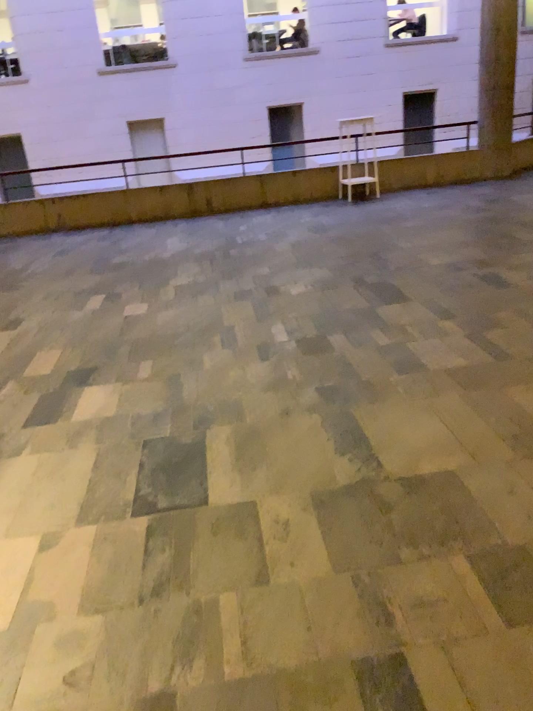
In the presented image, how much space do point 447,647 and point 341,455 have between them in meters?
1.00

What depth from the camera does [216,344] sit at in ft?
12.9

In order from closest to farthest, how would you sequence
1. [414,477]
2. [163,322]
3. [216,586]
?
[216,586], [414,477], [163,322]

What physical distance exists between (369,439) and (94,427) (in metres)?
1.38

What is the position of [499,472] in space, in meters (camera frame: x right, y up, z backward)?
(0.90, -0.48, -2.26)

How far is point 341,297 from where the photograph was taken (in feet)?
15.2

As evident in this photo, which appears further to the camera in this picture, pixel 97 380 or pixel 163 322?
pixel 163 322

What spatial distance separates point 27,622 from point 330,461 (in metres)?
1.25

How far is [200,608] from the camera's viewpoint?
1.78m

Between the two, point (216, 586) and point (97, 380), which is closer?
point (216, 586)

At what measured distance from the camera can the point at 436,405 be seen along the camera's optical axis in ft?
9.22

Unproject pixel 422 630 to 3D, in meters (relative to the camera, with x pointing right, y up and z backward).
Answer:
(0.43, -0.78, -1.63)

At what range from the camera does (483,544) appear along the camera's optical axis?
6.27 ft

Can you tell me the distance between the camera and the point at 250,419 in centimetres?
288

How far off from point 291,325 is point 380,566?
7.94 feet

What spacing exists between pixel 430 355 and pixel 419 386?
41cm

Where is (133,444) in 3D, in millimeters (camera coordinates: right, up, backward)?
(-621, -454, -2777)

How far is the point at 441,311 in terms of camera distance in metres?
4.05

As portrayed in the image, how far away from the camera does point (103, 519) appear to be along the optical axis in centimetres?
224

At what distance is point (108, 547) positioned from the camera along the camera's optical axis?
2082mm

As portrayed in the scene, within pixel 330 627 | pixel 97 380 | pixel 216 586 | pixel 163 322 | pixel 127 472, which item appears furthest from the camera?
pixel 163 322

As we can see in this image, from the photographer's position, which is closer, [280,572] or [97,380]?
[280,572]

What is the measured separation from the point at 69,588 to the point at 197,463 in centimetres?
78
